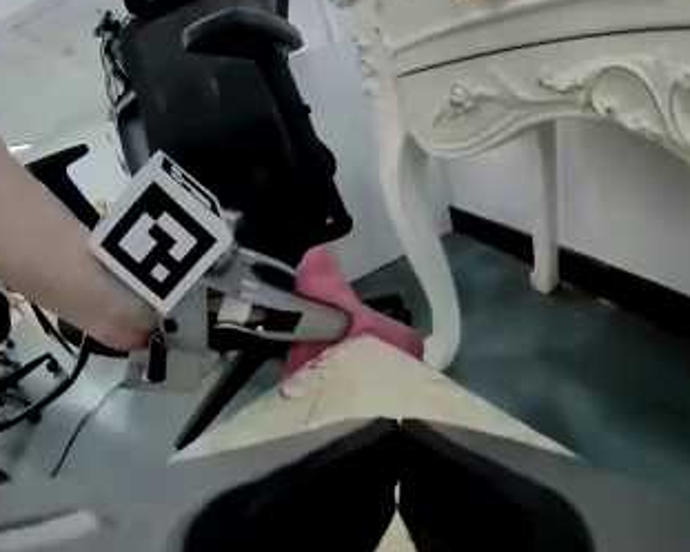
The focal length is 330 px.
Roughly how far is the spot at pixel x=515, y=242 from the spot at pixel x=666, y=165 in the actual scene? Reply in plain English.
Taking depth into account, the spot at pixel x=515, y=242 and the spot at pixel x=666, y=165 are 549 mm apart.
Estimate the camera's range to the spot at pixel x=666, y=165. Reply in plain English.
The camera sees the spot at pixel x=666, y=165 at a depth of 433 mm.
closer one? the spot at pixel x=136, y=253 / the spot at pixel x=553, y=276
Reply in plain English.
In the comparison between the spot at pixel x=136, y=253 and the spot at pixel x=553, y=276, the closer to the camera is the spot at pixel x=136, y=253.
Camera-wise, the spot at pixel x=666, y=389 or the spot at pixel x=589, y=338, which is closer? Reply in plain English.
Comparing how far the spot at pixel x=666, y=389 and the spot at pixel x=589, y=338 are from the camera, the nearer is the spot at pixel x=666, y=389.
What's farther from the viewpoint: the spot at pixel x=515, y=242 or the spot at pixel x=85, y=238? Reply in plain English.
Between the spot at pixel x=515, y=242 and the spot at pixel x=85, y=238, the greater distance from the camera belongs to the spot at pixel x=515, y=242.
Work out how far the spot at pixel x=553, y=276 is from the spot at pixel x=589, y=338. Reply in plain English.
The estimated distance from the spot at pixel x=589, y=338 to the spot at pixel x=553, y=276 is 193 mm.
